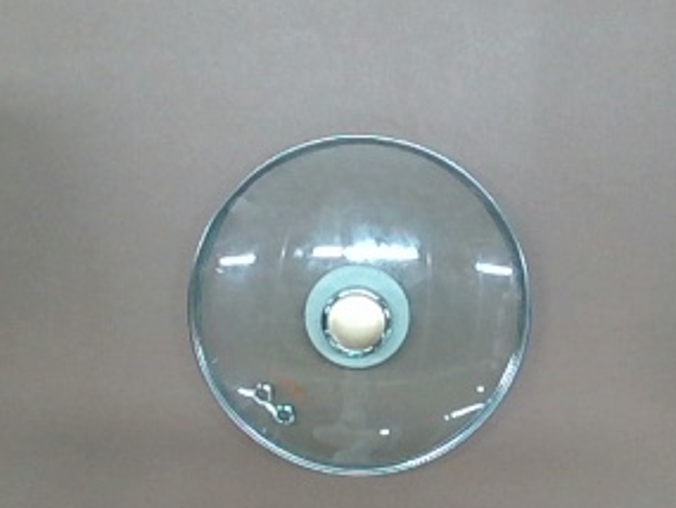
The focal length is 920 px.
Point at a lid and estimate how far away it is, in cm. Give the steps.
Location: (359, 300)
Edges: (240, 425), (479, 185)
Apparent size = sqrt((479 - 240)**2 + (425 - 185)**2) = 339 px
True size ~ 24.0 cm
Depth = focal length * true size / apparent size = 920 * 24.0 / 339 = 65.1 cm
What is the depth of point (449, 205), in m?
0.638
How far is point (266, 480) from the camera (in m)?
0.671
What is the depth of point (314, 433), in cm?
66.5
